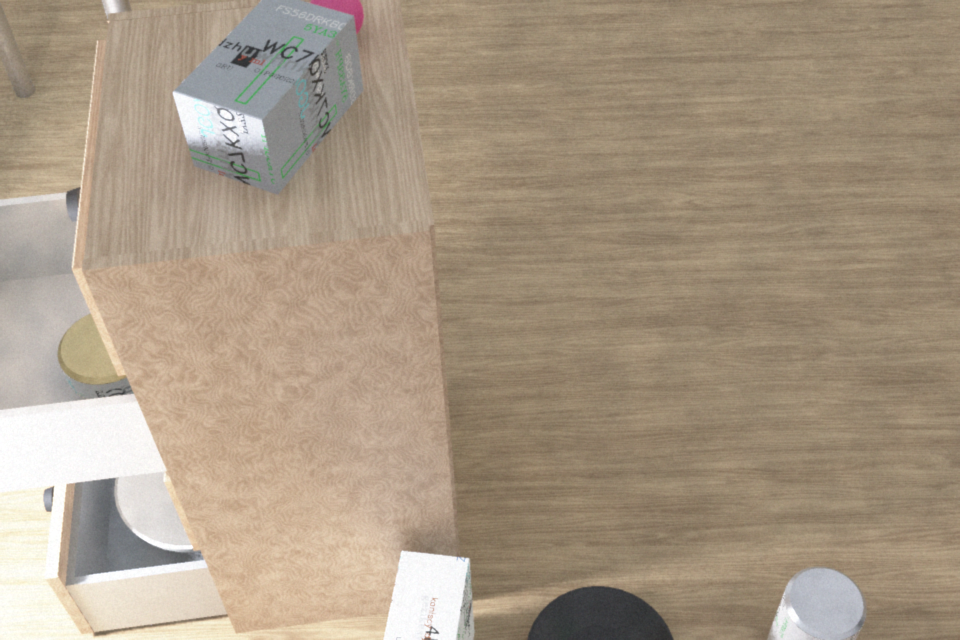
Q: what depth is the surface at [305, 558] at
A) 44in
B) 23in
A: A) 44in
Q: Depth order question: does the box at [271, 92] come after the surface at [925, 611] going away from the camera?
A) No
B) Yes
A: A) No
Q: How far is the surface at [215, 68] from where the picture was taken?
A) 32in
B) 56in
A: A) 32in
Q: Give me the depth of the surface at [84, 511].
A) 11in
B) 47in
C) 98in
D) 23in
A: B) 47in
